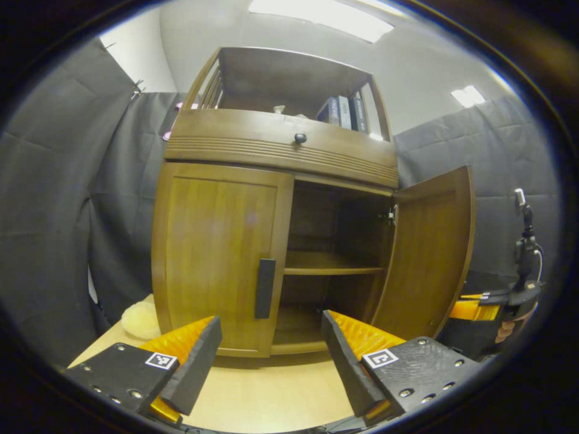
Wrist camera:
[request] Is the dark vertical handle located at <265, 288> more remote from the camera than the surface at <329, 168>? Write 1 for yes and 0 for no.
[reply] 0
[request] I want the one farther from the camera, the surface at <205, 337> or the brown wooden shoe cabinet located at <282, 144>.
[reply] Farther: the brown wooden shoe cabinet located at <282, 144>
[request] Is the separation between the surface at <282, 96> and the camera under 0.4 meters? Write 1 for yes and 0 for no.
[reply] 0
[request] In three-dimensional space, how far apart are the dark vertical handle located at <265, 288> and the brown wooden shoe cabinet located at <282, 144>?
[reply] They're about 34.6 centimeters apart.
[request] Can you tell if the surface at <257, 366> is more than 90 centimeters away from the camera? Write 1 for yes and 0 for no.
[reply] 0
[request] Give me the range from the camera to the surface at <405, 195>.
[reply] That's 40.8 centimeters.
